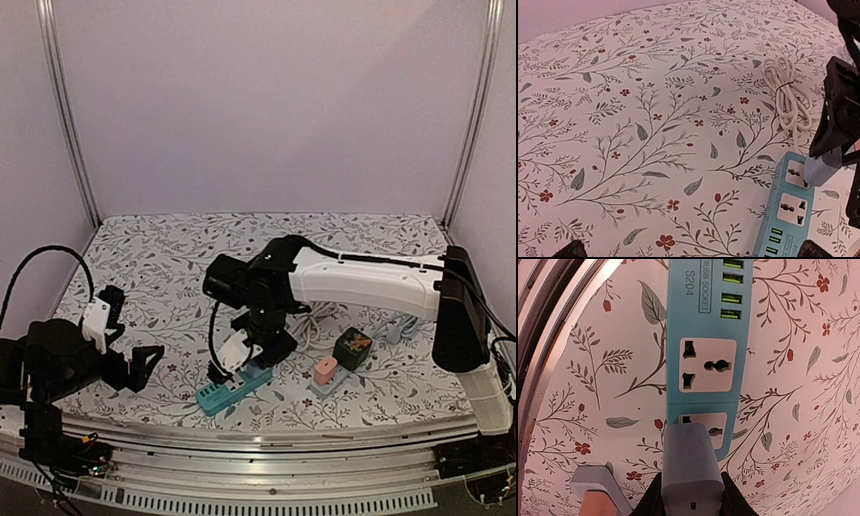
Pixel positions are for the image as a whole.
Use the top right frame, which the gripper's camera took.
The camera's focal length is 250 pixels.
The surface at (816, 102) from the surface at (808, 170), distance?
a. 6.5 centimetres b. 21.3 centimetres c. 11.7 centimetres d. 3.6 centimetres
b.
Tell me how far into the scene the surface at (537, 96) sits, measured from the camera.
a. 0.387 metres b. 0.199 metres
a.
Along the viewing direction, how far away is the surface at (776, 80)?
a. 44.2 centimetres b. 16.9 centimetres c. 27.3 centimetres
a.
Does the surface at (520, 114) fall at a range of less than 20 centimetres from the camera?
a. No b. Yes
a.
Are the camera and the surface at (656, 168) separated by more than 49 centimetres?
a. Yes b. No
b.
